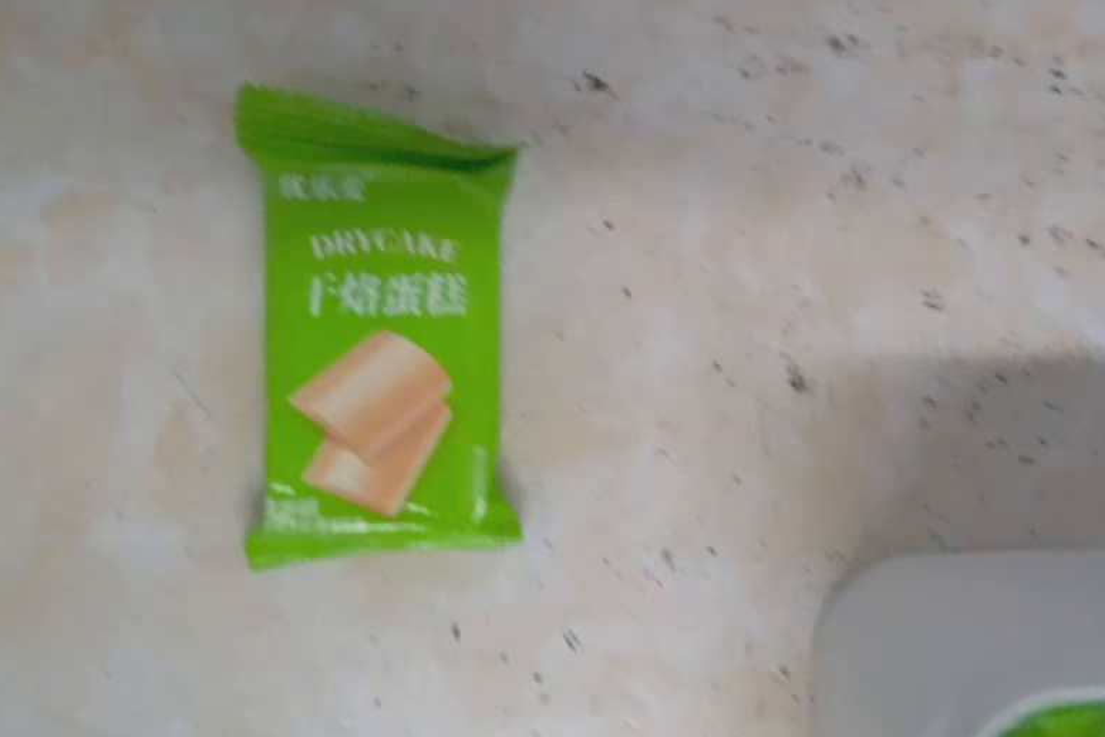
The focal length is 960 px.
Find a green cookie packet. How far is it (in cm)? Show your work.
Location: (387, 199)
Edges: (375, 112), (385, 549)
Apparent size = √((385 - 375)² + (549 - 112)²) = 437 px
Actual size ≈ 7.8 cm
Depth = focal length × actual size / apparent size = 960 × 7.8 / 437 = 17.1 cm
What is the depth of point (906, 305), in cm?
20.3
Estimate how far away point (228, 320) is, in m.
0.188
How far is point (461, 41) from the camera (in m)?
0.189
